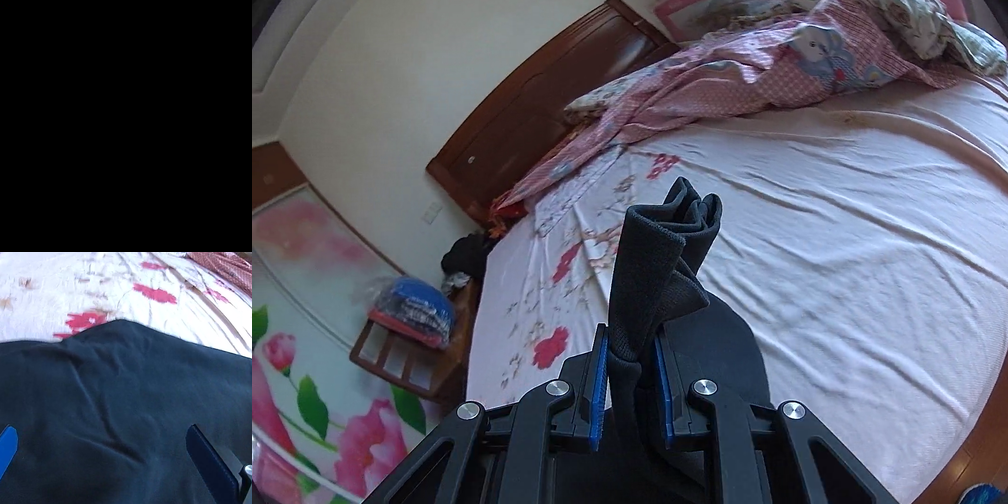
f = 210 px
Operator: What is the depth value of the spot at <141, 422> in centimeters?
Robot: about 16.3 centimetres
Operator: Is the dark pants located at <84, 413> in front of the spot at <156, 278>, as seen from the camera?
Robot: yes
Operator: What distance is the spot at <61, 373> from the camera at in centimeters?
Robot: about 16.3 centimetres
Operator: between the spot at <143, 400> and the spot at <235, 401> which is further from camera
Robot: the spot at <235, 401>
Operator: In this picture, how far from the camera is the spot at <9, 371> in centimeters?
Robot: about 14.5 centimetres
